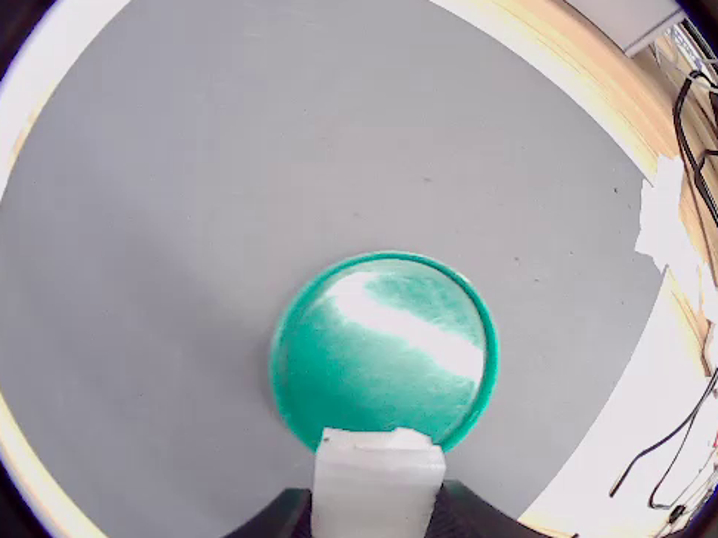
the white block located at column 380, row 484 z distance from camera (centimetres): 7.6
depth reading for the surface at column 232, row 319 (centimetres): 15.5
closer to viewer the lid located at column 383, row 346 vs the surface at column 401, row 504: surface at column 401, row 504
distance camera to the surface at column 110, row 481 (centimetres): 14.6
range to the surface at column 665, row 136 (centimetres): 17.0
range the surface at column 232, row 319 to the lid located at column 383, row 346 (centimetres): 5.8
